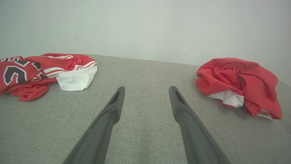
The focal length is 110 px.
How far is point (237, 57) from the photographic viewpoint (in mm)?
648

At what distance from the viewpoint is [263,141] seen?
0.20 meters

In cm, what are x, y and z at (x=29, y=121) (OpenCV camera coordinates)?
(-20.2, 6.0, 18.2)

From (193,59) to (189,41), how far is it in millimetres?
110

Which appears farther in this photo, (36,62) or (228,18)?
(228,18)

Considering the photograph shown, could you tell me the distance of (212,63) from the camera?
313mm

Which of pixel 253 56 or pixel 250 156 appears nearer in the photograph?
pixel 250 156

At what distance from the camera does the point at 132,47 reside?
1.983 ft

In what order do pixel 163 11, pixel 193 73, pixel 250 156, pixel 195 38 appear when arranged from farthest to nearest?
pixel 195 38 > pixel 163 11 > pixel 193 73 > pixel 250 156

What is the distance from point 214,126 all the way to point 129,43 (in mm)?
536

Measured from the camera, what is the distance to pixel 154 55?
2.070 ft

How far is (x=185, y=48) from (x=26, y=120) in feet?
2.20

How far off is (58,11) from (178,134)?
0.71 metres

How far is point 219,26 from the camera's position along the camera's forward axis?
55.7 centimetres

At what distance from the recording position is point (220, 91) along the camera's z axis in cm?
24.3

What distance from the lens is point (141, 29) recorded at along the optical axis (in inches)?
21.99

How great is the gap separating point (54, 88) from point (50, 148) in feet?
0.48

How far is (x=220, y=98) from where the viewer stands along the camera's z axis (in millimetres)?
254

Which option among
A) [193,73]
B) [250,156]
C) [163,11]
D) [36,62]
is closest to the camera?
[250,156]

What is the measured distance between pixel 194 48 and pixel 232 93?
0.46m

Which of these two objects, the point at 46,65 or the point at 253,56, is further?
the point at 253,56

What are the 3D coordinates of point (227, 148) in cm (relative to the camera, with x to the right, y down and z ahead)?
(14.2, 10.7, 18.5)

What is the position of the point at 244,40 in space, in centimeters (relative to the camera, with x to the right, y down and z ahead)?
(55.0, -26.2, 59.4)
